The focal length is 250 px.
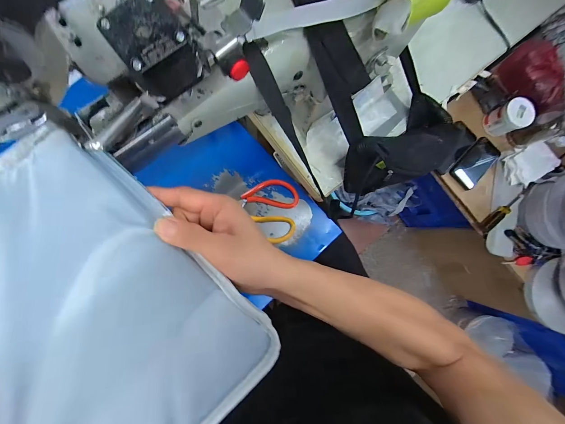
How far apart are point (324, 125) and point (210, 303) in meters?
0.310

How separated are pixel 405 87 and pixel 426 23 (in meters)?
0.127

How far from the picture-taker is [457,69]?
442 mm

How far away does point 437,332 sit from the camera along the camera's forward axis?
265 mm

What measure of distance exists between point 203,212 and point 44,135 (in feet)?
0.497

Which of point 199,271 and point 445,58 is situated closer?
point 199,271

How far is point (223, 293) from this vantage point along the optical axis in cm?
22.6

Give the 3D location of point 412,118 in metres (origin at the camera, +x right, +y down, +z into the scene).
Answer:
(0.221, -0.159, 0.427)

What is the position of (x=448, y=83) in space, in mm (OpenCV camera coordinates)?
(294, -228, 443)

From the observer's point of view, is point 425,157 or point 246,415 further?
point 425,157

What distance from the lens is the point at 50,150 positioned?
219 millimetres

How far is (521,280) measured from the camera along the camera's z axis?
692mm

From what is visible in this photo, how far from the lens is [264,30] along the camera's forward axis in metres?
0.230

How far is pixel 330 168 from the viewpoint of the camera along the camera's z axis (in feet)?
1.388

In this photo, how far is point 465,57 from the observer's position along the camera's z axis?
1.448ft

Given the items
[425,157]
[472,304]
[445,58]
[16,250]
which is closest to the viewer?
[16,250]

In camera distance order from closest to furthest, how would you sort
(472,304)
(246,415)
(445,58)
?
1. (246,415)
2. (445,58)
3. (472,304)

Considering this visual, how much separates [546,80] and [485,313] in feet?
2.796

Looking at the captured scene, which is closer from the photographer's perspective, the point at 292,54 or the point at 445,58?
the point at 292,54

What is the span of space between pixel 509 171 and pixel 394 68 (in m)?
0.521

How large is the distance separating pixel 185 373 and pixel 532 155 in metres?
0.931

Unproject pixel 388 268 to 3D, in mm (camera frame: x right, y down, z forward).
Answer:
(511, 274, 1212)

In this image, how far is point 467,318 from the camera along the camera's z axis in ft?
3.635
